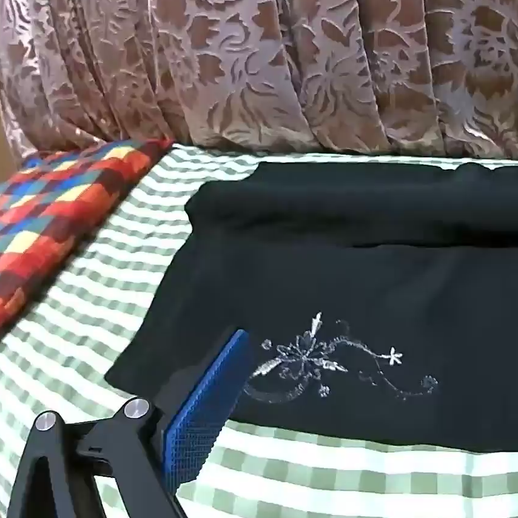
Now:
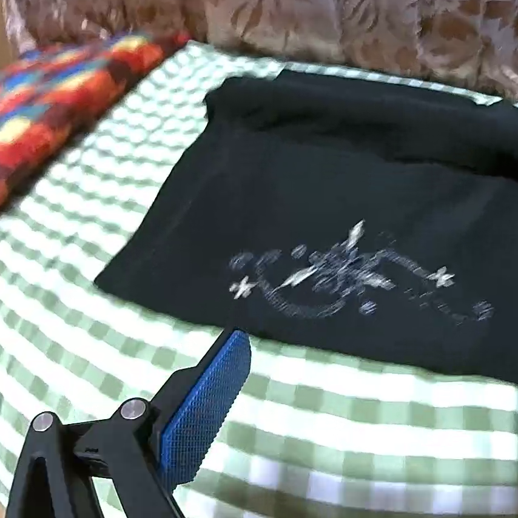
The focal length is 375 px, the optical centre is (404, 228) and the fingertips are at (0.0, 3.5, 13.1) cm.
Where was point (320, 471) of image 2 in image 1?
out of view
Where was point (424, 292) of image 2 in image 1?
[375, 372]
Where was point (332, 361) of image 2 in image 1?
[296, 438]
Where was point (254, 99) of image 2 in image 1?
[229, 204]
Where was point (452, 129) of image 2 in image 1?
[409, 208]
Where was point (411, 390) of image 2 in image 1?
[364, 460]
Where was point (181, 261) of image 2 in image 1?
[174, 356]
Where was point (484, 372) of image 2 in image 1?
[434, 441]
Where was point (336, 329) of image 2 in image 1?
[299, 410]
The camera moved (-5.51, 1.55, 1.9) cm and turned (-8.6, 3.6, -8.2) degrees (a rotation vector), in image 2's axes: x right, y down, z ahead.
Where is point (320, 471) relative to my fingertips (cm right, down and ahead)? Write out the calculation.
In image 1: out of view, so can't triangulate
Depth ≈ 14.2 cm
Right of the camera ≈ -3.8 cm
Down from the camera ≈ 11.1 cm
From the fingertips = (right, down, depth) - fingertips = (-3.8, 11.1, 14.2) - (0.0, 3.5, 13.1) = (-3.8, 7.6, 1.1) cm
Would closing now pinch that exact spot? no
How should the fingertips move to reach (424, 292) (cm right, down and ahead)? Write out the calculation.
In image 1: (375, 372)
Lens distortion: small
Corrected for the turn = (375, 372) rotated by (8.6, -3.6, 8.2) degrees = (337, 305)
Parallax in x = 337 - 424 = -87 px
Pixels from centre = 337 - 404 = -67 px
Depth = (focal length · move right - pixels from centre · move ahead) / parallax = (375 · (-5.51) - (-67) · 1.9) / (-87) = (-2066.25 - (-127.3)) / (-87) = -1938.95 / (-87) = 22.3 cm
Right of the camera = (x - centre x) · depth / focal length = (424 - 404) · 22.3 / 375 = 1.2 cm
Down from the camera = (y - centre y) · depth / focal length = (292 - 228) · 22.3 / 375 = 3.8 cm
From the fingertips = (right, down, depth) - fingertips = (1.2, 3.8, 22.3) - (0.0, 3.5, 13.1) = (1.2, 0.3, 9.2) cm
Would closing now pinch that exact spot? no
